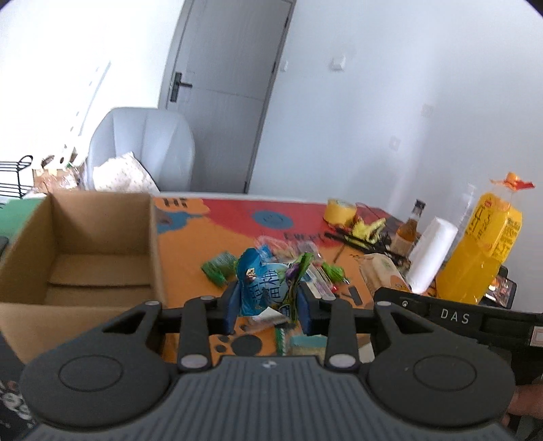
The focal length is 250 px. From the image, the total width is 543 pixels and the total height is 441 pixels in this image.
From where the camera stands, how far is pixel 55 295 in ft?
0.727

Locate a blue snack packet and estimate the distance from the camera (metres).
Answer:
(260, 283), 0.142 metres

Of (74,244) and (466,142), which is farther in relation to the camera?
(466,142)

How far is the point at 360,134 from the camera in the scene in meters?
1.081

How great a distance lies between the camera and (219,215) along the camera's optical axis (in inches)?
21.30

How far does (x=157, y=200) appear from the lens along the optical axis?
0.533 meters

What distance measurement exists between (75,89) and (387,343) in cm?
214.3

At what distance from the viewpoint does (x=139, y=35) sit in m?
1.279

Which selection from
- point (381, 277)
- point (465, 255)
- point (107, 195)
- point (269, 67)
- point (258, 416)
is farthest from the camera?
point (269, 67)

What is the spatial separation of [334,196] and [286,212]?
69.9 cm

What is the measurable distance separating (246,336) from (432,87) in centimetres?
102.7

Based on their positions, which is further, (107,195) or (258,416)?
(107,195)

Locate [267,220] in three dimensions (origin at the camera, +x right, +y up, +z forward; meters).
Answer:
(0.000, 0.016, 0.573)

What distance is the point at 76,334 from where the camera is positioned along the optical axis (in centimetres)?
13.4

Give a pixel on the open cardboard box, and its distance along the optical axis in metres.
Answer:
(102, 244), 0.308 metres

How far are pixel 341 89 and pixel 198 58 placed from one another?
114.1cm

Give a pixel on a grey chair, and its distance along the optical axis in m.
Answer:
(143, 149), 0.995 m

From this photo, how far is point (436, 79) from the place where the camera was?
67.6 cm

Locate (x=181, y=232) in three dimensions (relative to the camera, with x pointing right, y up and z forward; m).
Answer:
(-0.157, -0.009, 0.442)

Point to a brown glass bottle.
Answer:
(407, 227)

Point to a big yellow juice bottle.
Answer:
[482,251]

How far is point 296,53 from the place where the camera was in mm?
1561
